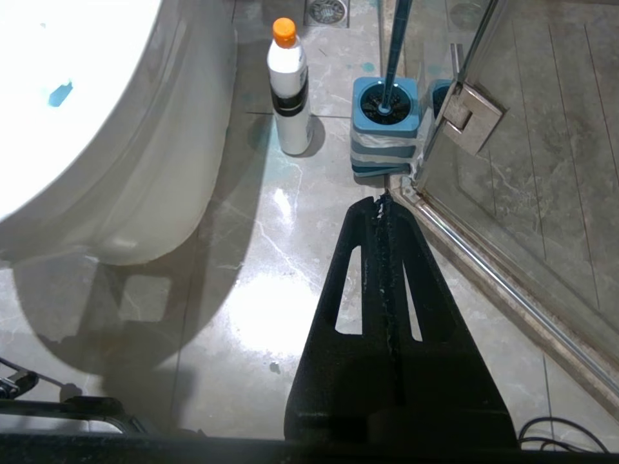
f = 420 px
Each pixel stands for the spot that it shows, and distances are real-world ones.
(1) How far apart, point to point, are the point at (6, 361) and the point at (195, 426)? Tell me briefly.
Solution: roughly 32.6 cm
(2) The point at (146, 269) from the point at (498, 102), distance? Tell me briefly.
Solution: Roughly 59.8 cm.
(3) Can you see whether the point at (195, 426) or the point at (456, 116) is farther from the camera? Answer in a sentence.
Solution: The point at (195, 426) is farther.
